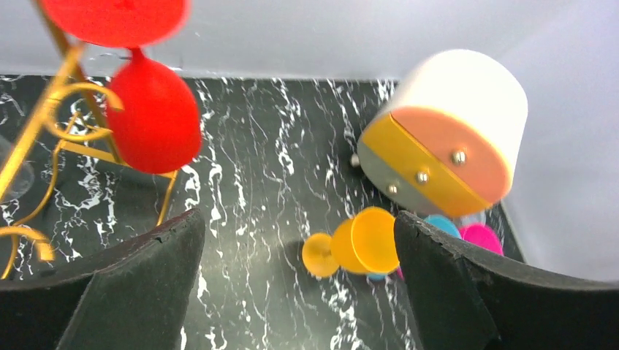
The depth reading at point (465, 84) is 47 centimetres.
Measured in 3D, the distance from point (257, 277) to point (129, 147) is 30 centimetres.
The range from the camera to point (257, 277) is 49 centimetres.
